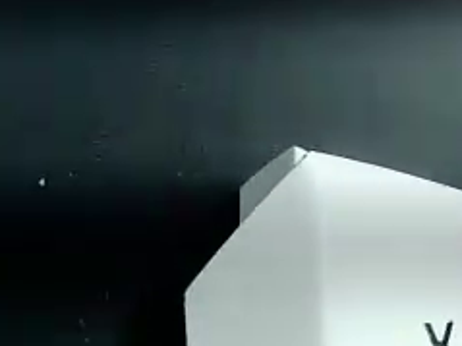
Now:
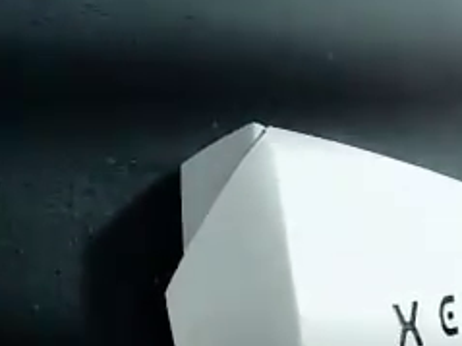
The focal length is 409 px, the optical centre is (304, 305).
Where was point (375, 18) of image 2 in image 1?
[427, 50]
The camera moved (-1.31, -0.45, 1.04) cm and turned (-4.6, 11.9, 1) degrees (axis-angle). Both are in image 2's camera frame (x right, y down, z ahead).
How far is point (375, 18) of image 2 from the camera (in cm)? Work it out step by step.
Match in image 1: (427, 50)
Lens distortion: too large to triangulate
Depth by eye: about 20.2 cm
